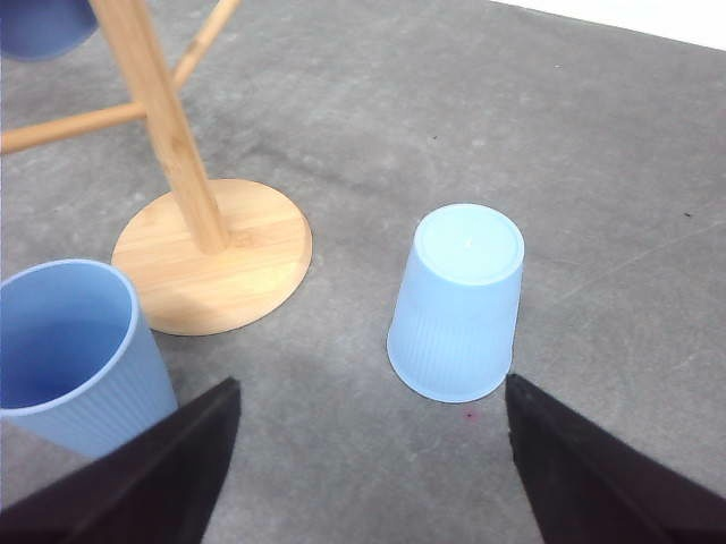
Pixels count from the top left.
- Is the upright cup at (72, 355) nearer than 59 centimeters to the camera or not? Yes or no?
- Yes
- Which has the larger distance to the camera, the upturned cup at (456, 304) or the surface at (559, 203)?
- Checking the upturned cup at (456, 304) against the surface at (559, 203), the farther from the camera turns out to be the surface at (559, 203).
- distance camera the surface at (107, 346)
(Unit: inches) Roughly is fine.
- The surface at (107, 346) has a depth from the camera of 12 inches.
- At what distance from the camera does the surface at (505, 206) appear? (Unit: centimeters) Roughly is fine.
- Seen from the camera, the surface at (505, 206) lies at a depth of 44 centimeters.
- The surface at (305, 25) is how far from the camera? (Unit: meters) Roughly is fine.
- The depth of the surface at (305, 25) is 0.63 meters.
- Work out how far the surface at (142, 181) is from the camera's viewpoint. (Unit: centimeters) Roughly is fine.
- The surface at (142, 181) lies at roughly 46 centimeters from the camera.
